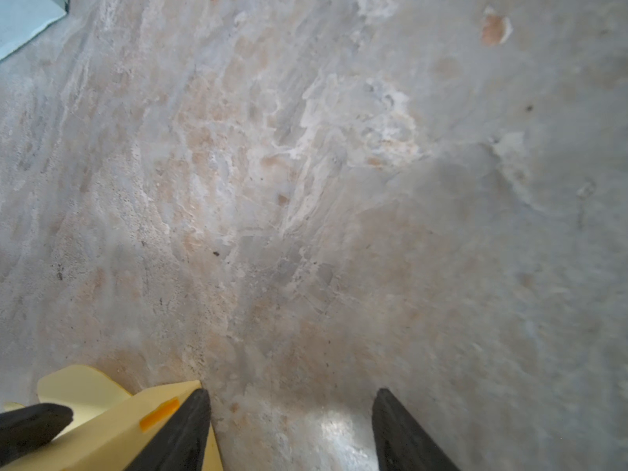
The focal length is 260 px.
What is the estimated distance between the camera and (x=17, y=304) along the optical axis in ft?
0.609

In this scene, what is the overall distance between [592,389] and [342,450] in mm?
80

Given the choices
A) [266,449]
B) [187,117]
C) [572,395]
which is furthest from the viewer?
[187,117]

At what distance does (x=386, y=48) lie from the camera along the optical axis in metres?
0.106

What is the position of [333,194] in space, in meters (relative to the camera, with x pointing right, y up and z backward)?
(0.007, 0.015, -0.109)

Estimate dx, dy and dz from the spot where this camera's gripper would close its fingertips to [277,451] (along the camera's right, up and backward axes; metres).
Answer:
(-0.005, -0.033, -0.020)

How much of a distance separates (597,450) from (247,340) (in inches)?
4.65

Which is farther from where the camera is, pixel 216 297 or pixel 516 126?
pixel 216 297

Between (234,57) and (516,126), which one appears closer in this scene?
(516,126)

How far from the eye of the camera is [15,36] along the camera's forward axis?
7.37 inches

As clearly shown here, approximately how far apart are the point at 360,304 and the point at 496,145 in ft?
0.218

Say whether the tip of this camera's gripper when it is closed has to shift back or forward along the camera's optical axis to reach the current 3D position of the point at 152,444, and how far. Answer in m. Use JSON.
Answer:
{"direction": "back", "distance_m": 0.029}

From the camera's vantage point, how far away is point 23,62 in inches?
7.61

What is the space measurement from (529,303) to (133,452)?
14.0cm

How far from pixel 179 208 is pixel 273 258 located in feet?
0.203

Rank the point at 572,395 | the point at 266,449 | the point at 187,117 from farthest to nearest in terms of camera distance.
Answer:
the point at 187,117
the point at 266,449
the point at 572,395

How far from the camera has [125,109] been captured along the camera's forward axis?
15.3cm

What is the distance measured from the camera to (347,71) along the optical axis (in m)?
0.111

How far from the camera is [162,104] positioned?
0.143 meters

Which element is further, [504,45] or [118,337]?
[118,337]

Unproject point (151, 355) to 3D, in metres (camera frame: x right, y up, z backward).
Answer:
(-0.092, -0.064, -0.137)

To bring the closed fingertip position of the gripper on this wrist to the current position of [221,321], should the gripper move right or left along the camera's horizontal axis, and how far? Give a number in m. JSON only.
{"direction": "left", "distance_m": 0.034}

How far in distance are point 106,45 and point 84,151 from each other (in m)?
0.063

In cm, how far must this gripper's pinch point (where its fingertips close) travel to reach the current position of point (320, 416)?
2.4

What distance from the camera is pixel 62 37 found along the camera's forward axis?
0.177 m

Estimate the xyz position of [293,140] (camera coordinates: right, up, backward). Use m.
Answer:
(-0.010, 0.038, -0.116)

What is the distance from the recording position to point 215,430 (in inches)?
4.75
